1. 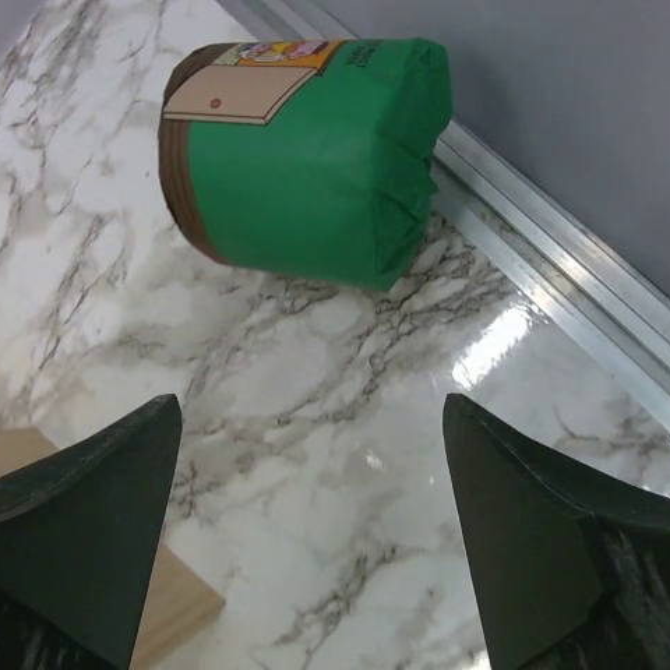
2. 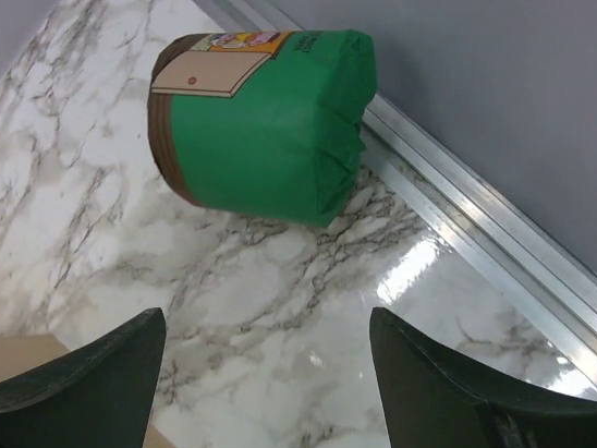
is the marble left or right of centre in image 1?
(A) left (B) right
(A)

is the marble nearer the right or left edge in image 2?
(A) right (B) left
(B)

